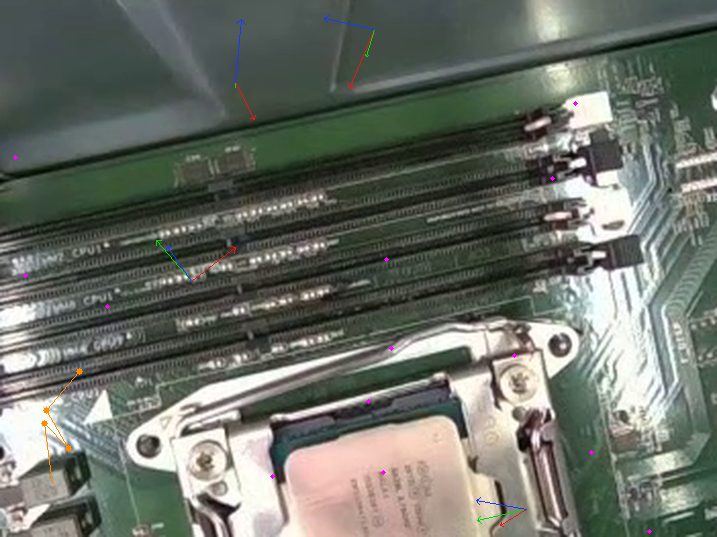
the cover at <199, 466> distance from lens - 17.5 cm
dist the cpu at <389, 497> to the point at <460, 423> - 2.2 cm
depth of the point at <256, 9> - 10.3 cm
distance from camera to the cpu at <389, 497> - 17.5 cm
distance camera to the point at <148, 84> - 13.3 cm
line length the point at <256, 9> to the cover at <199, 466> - 10.7 cm
